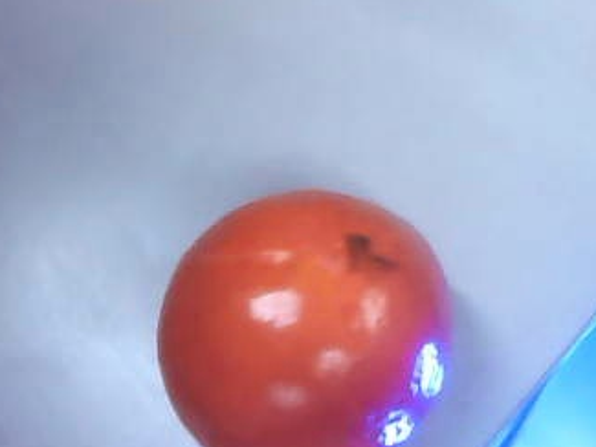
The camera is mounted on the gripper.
Of the spot at (158, 22) and the orange at (305, 337), is the latter farther from the camera?
no

Of the spot at (61, 19) and the spot at (512, 235), is the latter farther from the camera?
no

Looking at this photo, what's the depth of the spot at (217, 187) (cm)?
28.6 cm

What's the 3D distance the orange at (305, 337) to the spot at (430, 68) (cm)?
13.7 cm

distance camera the spot at (242, 121)
Measure in cm.
29.3 cm

